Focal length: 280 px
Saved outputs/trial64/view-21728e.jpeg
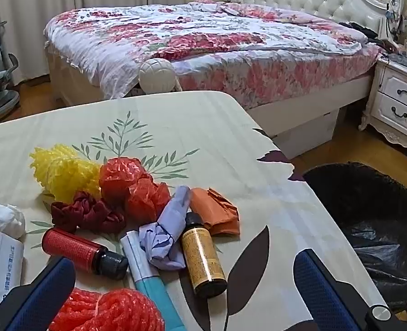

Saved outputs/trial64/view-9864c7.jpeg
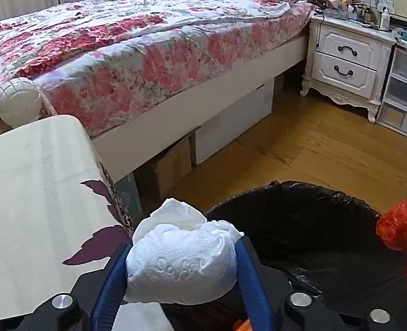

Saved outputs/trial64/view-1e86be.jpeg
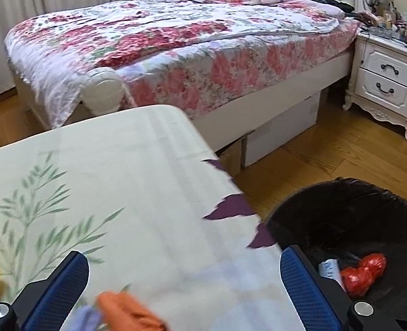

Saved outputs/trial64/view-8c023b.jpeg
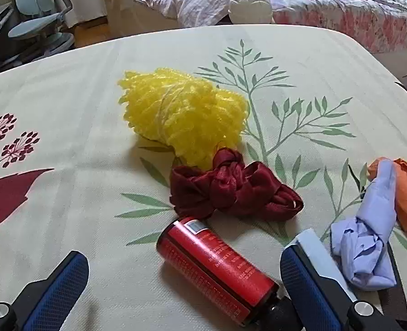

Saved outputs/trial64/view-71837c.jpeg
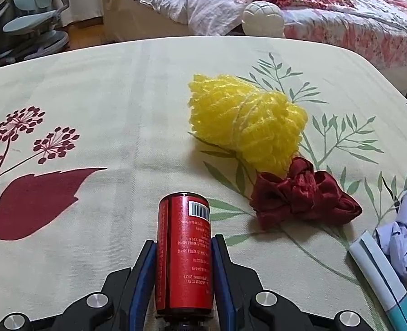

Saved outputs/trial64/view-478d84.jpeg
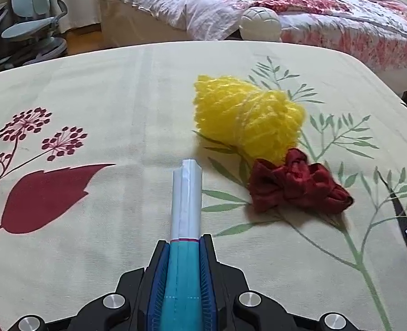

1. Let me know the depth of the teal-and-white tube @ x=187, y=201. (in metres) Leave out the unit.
0.126
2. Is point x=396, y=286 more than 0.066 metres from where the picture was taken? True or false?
true
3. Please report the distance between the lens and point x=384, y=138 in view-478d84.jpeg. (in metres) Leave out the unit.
0.227
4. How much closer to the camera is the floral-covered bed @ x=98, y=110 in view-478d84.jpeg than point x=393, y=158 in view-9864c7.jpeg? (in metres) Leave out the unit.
1.021
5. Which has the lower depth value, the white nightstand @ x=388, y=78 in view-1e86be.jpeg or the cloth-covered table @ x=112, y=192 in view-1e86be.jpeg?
cloth-covered table
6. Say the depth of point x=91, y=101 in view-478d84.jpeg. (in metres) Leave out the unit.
0.251
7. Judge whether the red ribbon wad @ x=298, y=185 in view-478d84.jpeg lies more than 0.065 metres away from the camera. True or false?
true
